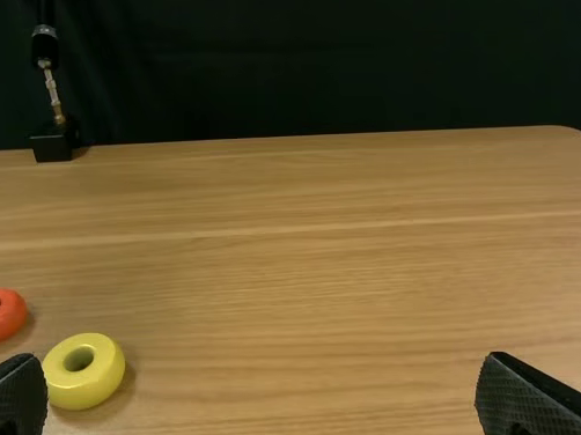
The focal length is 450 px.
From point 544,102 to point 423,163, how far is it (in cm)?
36.3

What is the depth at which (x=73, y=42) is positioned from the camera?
0.633m

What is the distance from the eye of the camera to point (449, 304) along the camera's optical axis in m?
0.339

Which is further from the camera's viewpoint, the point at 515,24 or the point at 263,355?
the point at 515,24

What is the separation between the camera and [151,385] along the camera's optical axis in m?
0.271

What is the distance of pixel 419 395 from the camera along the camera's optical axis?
271 mm

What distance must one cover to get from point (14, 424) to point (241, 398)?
198 mm

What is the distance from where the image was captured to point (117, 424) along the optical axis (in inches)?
9.78

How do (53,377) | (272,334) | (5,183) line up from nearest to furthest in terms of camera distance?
(53,377), (272,334), (5,183)

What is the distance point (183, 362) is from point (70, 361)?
69mm

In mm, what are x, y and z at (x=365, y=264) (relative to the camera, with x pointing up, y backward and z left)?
(-39, -379, -61)

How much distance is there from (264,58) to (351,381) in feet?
1.736

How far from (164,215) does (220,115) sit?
1.030 feet

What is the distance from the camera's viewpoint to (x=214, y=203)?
464 mm

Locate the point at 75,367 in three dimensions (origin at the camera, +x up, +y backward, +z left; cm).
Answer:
(-9.2, -26.6, 13.2)

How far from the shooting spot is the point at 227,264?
1.234ft

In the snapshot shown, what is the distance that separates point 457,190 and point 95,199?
1.274 feet

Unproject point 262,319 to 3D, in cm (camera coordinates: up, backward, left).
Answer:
(-7.3, -32.1, 2.1)

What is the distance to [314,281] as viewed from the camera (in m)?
0.360

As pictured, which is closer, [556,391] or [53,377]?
[556,391]

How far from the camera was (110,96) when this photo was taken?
0.677 m

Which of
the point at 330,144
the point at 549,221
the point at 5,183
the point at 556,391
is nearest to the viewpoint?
the point at 556,391
